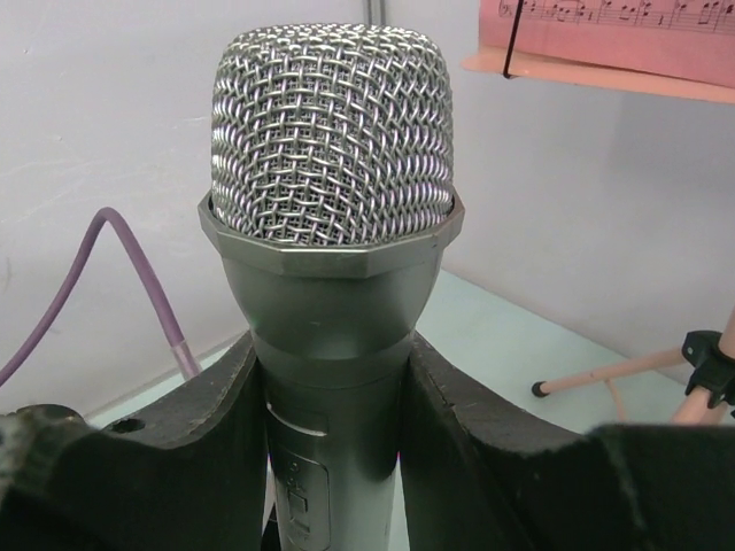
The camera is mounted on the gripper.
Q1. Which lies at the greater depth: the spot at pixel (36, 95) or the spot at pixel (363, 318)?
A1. spot at pixel (36, 95)

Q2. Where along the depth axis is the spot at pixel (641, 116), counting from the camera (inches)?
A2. 22.8

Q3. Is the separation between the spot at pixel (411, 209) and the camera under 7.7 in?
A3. yes

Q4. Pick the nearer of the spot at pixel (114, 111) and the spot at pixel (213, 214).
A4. spot at pixel (213, 214)

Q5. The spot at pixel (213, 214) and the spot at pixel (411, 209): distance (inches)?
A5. 1.3

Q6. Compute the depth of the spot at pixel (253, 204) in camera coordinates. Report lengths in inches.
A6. 3.0

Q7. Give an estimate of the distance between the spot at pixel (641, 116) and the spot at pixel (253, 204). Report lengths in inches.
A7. 24.5

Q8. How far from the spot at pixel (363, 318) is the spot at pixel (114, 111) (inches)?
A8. 25.0

